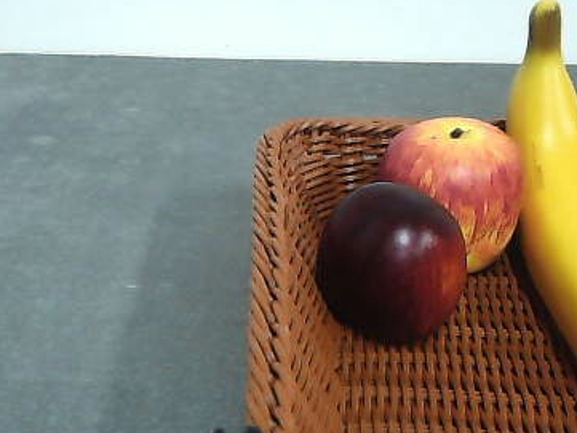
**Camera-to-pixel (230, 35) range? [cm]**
69.9

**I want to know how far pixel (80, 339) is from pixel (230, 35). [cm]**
44.0

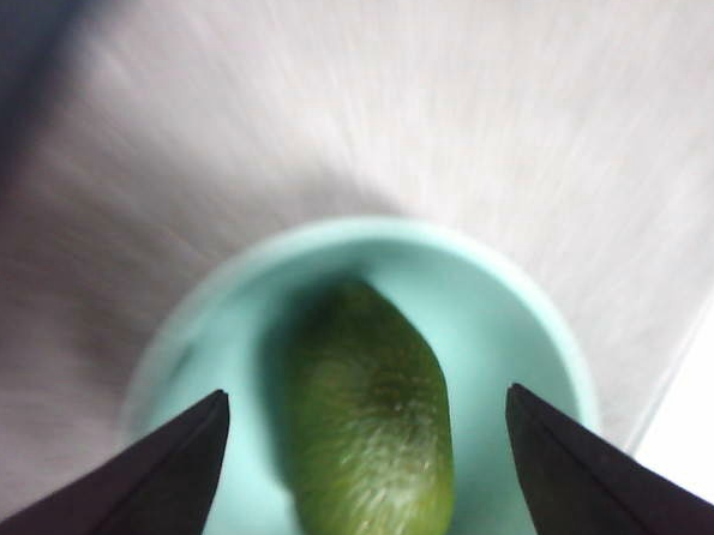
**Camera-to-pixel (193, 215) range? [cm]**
18.0

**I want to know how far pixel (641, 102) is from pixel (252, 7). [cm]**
14.7

